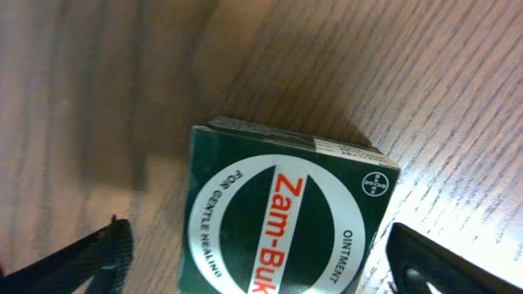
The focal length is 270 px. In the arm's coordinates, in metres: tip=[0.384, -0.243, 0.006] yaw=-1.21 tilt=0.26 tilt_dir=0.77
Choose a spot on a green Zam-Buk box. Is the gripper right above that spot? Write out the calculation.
Green Zam-Buk box: pixel (285, 216)
Where the gripper would land: (258, 243)
Offset right in the picture ≈ 0.010 m
Offset up in the picture ≈ 0.015 m
Picture right, in the arm's axes = (cos(yaw), sin(yaw)) = (cos(-1.21), sin(-1.21)) = (0.353, -0.936)
Picture up, in the arm's axes = (-sin(yaw), cos(yaw)) = (0.936, 0.353)
Move = offset right × picture right + offset up × picture up = 0.010 × (0.353, -0.936) + 0.015 × (0.936, 0.353) = (0.018, -0.004) m
Goal = tip + move = (0.384, -0.243) + (0.018, -0.004) = (0.402, -0.247) m
Distance to move = √(0.018² + (-0.004)²) = 0.018 m
Lined up (within 0.02 m)? 0.018 < 0.02, so yes
